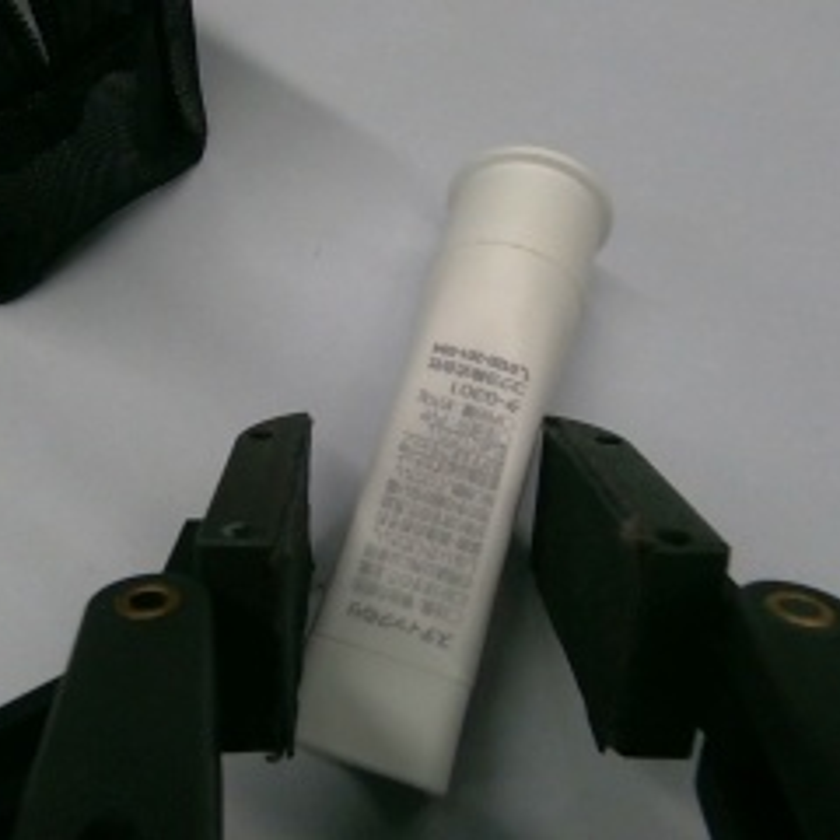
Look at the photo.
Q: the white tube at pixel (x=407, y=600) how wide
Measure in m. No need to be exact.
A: I'd say 0.02 m.
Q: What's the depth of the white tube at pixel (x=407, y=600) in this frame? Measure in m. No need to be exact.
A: About 0.08 m from the camera.
